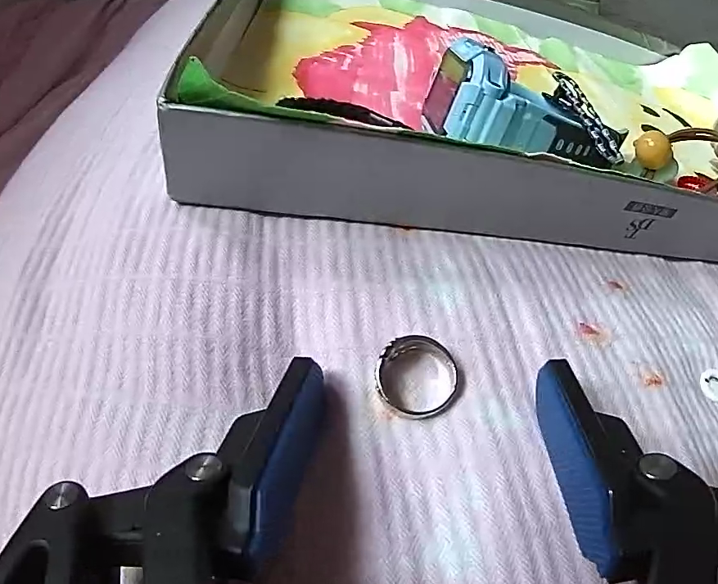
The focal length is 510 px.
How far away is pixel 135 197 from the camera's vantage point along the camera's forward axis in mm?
161

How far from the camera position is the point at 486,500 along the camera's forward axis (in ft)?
0.334

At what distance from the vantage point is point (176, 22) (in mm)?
314

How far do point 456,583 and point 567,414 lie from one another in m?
0.041

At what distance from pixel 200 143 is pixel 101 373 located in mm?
70

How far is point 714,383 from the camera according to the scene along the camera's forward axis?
0.451ft

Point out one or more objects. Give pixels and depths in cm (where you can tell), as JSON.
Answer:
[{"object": "grey box", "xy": [439, 196], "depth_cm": 15.3}, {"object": "blue watch", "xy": [480, 94], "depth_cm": 15.7}, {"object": "pink bedspread", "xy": [111, 295], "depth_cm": 13.4}, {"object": "silver ring", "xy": [416, 387]}]

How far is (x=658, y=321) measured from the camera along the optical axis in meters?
0.151

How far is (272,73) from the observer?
8.59 inches

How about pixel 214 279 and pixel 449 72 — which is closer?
pixel 214 279

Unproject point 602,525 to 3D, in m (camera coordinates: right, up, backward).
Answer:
(0.036, -0.037, -0.065)

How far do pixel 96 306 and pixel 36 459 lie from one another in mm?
48

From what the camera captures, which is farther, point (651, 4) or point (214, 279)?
point (651, 4)

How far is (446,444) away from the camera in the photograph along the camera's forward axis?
0.364 feet

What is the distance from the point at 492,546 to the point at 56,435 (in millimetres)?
105

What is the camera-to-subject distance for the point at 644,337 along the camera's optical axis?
0.471 ft

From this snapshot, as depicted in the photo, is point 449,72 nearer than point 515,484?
No

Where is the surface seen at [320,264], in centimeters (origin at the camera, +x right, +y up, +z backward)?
(-1.1, 0.8, -14.7)
